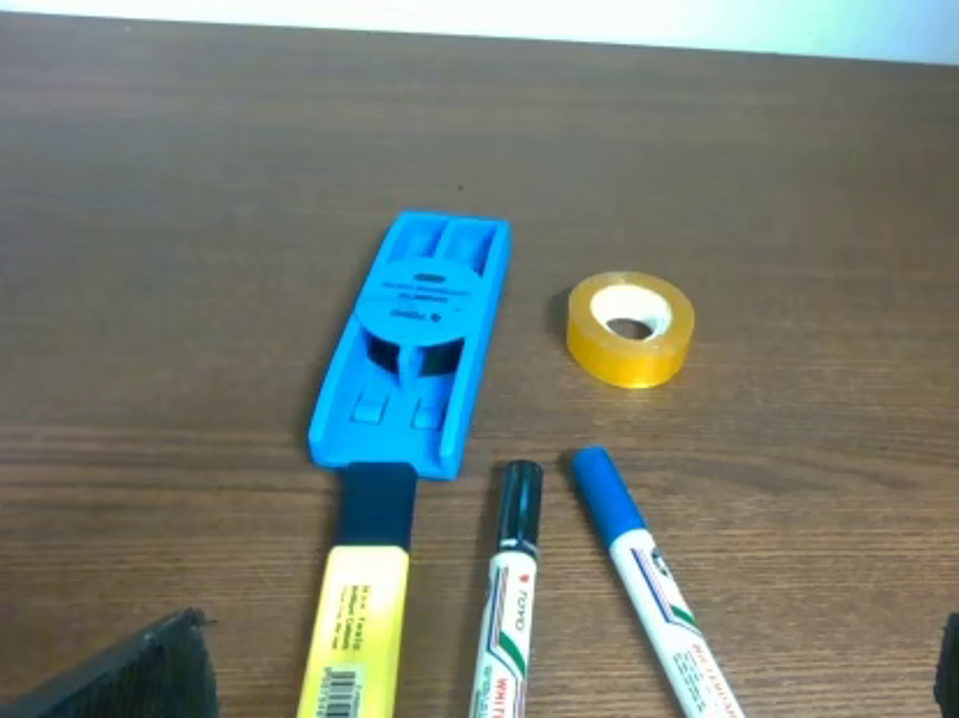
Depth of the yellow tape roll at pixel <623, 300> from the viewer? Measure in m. Approximately 0.336 meters.
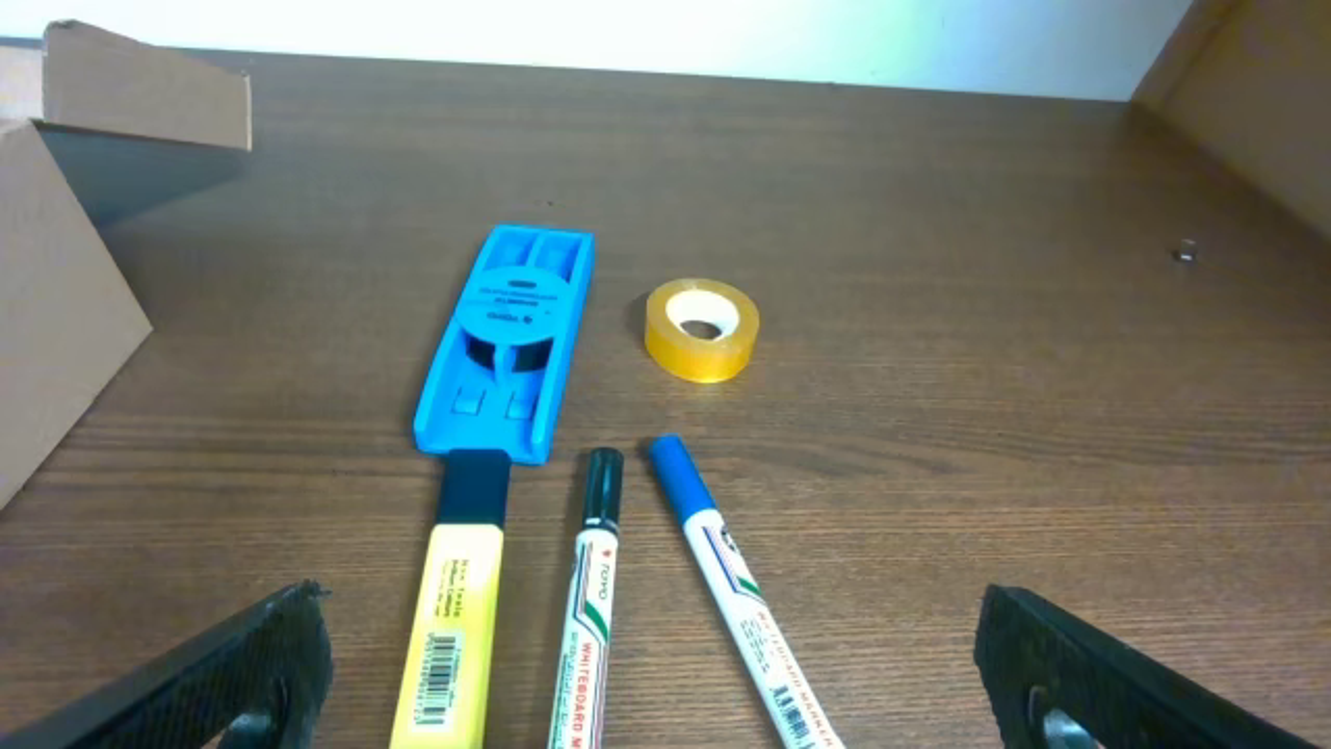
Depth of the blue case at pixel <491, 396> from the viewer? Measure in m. Approximately 0.288 meters.
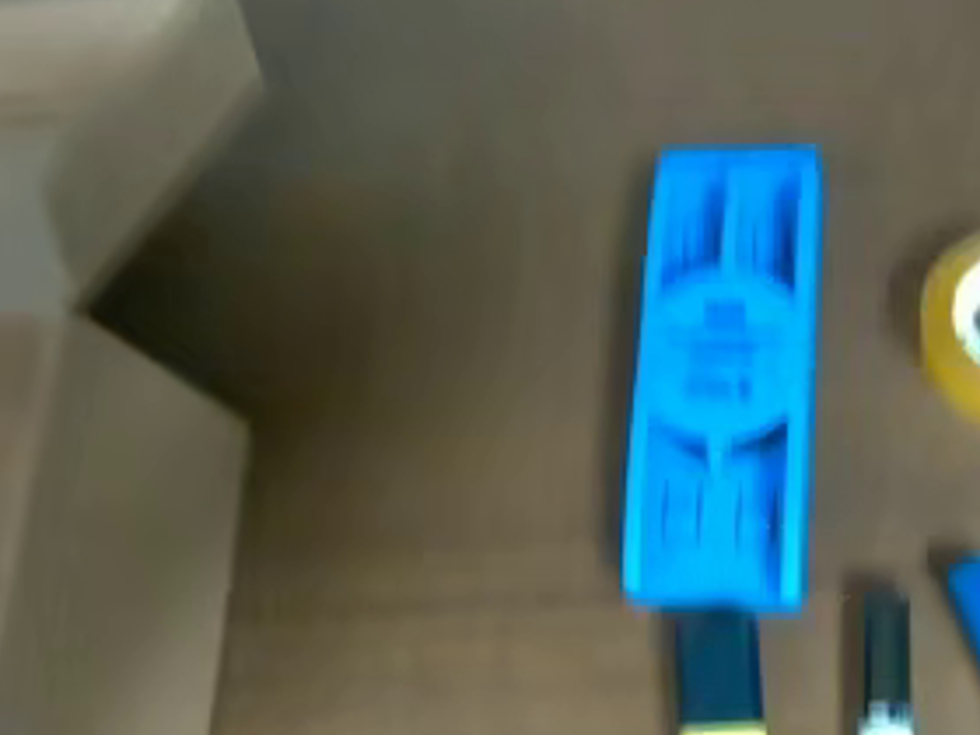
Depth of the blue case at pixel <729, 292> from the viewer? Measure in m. Approximately 0.345 meters.
